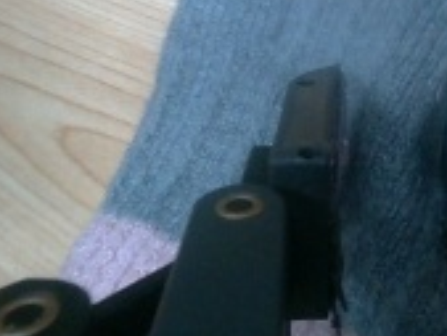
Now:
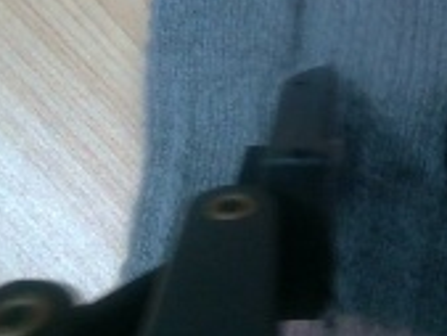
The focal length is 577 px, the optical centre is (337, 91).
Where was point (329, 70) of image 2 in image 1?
moved
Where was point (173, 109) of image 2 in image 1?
moved
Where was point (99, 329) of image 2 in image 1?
on the gripper
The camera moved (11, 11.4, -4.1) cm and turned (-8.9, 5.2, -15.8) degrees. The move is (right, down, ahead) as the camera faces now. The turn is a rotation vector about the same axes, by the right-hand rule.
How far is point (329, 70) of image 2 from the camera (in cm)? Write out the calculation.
Same point in image 1: it moved, so can't triangulate
Depth by eye ~ 9.6 cm
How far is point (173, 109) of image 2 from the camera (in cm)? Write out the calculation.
Same point in image 1: it moved, so can't triangulate
Depth by eye ~ 10.0 cm
